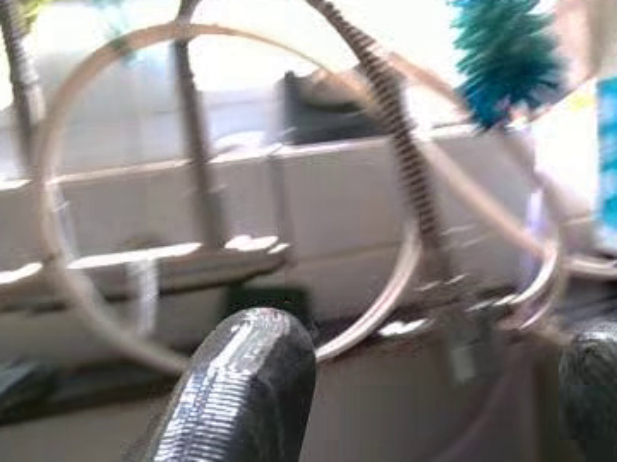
(1) Quick one: depth of point (x=600, y=94)?
Solution: 45 cm
(2) Depth reading at point (x=465, y=53)?
Solution: 35 cm
(3) Along the optical axis, what's the offset from point (x=384, y=307) to point (x=273, y=77)?
Solution: 9 cm
(4) Looking at this photo, what's the depth of point (x=209, y=433)?
Solution: 7 cm
(5) Work out how far point (x=537, y=308) is from the camera's viewpoint.
Solution: 37 cm
(6) Check whether the distance from the camera to point (x=532, y=445) is below 30 cm.
Solution: No
